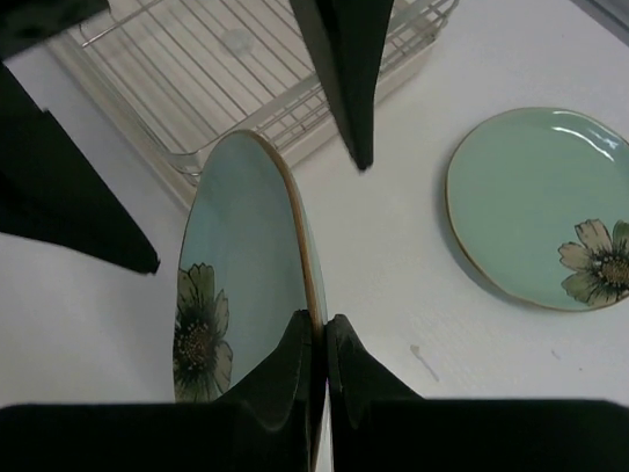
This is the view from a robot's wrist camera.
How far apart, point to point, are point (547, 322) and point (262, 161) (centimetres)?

31.1 cm

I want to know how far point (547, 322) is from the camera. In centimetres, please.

37.9 cm

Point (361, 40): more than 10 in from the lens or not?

No

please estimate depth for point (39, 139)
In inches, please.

5.4 in

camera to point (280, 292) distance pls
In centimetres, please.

19.7 cm

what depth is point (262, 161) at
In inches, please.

7.3 in

